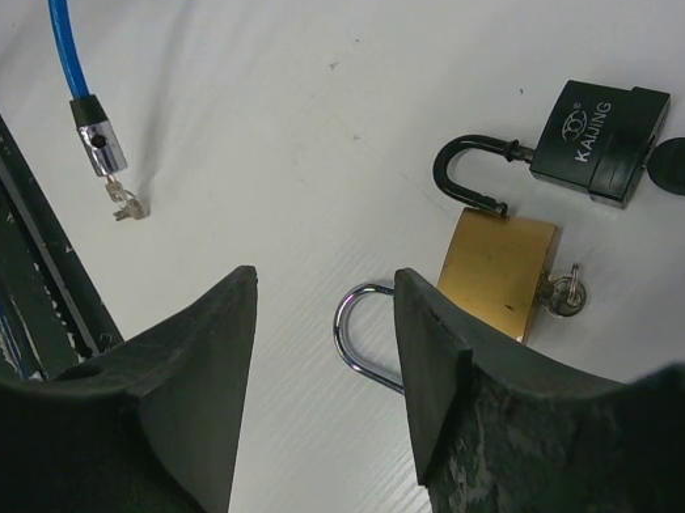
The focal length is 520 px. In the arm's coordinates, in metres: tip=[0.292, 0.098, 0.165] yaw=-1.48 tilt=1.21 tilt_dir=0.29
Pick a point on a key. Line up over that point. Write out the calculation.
Key: at (679, 161)
Going straight down, the gripper lands at: (461, 321)
Gap right in the picture: about 0.111 m
Gap up in the picture: about 0.065 m
Picture right, in the arm's axes = (cos(yaw), sin(yaw)) = (cos(-1.48), sin(-1.48)) = (0.091, -0.996)
Picture up, in the arm's axes = (-sin(yaw), cos(yaw)) = (0.996, 0.091)
Move = gap right * picture right + gap up * picture up = 0.111 * (0.091, -0.996) + 0.065 * (0.996, 0.091) = (0.075, -0.105) m
Target = tip + move = (0.292, 0.098) + (0.075, -0.105) = (0.367, -0.007) m
Length of the move = sqrt(0.075^2 + (-0.105)^2) = 0.129 m
Already lined up (within 0.02 m)? 0.129 >= 0.02, so no
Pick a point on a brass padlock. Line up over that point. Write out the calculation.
Brass padlock: at (498, 262)
Going straight down, the gripper lands at: (461, 321)
Gap right in the picture: about 0.027 m
Gap up in the picture: about 0.027 m
Picture right, in the arm's axes = (cos(yaw), sin(yaw)) = (cos(-1.48), sin(-1.48)) = (0.091, -0.996)
Picture up, in the arm's axes = (-sin(yaw), cos(yaw)) = (0.996, 0.091)
Move = gap right * picture right + gap up * picture up = 0.027 * (0.091, -0.996) + 0.027 * (0.996, 0.091) = (0.029, -0.024) m
Target = tip + move = (0.292, 0.098) + (0.029, -0.024) = (0.321, 0.074) m
Length of the move = sqrt(0.029^2 + (-0.024)^2) = 0.038 m
Already lined up (within 0.02 m)? 0.038 >= 0.02, so no
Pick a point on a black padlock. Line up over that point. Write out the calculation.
Black padlock: at (603, 128)
Going straight down, the gripper lands at: (461, 321)
Gap right in the picture: about 0.083 m
Gap up in the picture: about 0.086 m
Picture right, in the arm's axes = (cos(yaw), sin(yaw)) = (cos(-1.48), sin(-1.48)) = (0.091, -0.996)
Picture up, in the arm's axes = (-sin(yaw), cos(yaw)) = (0.996, 0.091)
Move = gap right * picture right + gap up * picture up = 0.083 * (0.091, -0.996) + 0.086 * (0.996, 0.091) = (0.093, -0.075) m
Target = tip + move = (0.292, 0.098) + (0.093, -0.075) = (0.385, 0.023) m
Length of the move = sqrt(0.093^2 + (-0.075)^2) = 0.119 m
Already lined up (within 0.02 m)? 0.119 >= 0.02, so no
